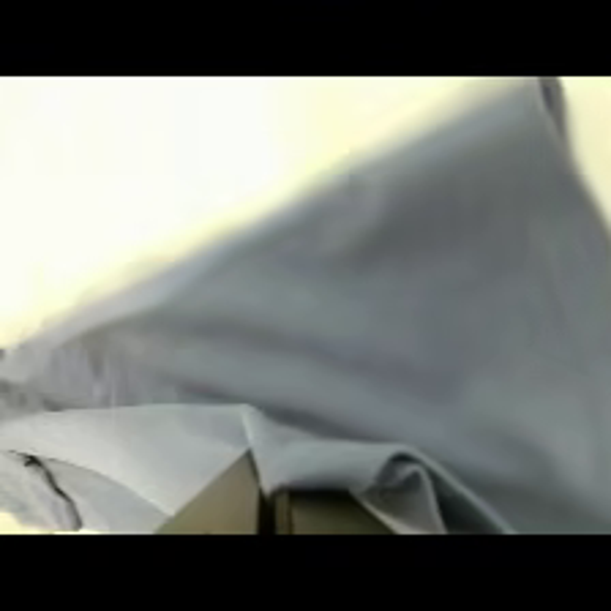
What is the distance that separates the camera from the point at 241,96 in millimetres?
265

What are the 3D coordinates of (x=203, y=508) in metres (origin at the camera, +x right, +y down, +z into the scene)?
(-0.014, 0.039, 0.142)

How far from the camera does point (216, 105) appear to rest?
0.278 meters

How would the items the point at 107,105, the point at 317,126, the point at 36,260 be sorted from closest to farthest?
the point at 317,126
the point at 107,105
the point at 36,260

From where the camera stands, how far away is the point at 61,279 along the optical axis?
446 mm

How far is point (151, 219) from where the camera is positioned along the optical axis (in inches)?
13.48

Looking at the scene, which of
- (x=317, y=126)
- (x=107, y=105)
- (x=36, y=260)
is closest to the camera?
(x=317, y=126)

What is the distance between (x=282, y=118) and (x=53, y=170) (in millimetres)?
221

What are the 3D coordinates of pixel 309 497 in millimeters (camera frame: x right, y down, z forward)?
(11, 38, 150)

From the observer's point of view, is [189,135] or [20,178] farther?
[20,178]

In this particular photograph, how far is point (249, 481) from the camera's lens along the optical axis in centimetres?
15.9

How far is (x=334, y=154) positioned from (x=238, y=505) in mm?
148

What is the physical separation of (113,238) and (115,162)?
47 mm

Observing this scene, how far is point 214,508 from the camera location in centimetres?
14.2

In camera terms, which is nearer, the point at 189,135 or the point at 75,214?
the point at 189,135

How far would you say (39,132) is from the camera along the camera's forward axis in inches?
16.32

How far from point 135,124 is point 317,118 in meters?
0.131

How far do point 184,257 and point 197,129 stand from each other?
0.067 metres

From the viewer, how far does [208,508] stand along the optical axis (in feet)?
0.467

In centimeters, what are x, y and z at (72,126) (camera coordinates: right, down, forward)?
(-11.7, -12.9, 38.1)

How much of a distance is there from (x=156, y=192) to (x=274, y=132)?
0.097 metres

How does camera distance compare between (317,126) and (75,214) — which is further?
(75,214)

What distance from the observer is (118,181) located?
0.357 metres
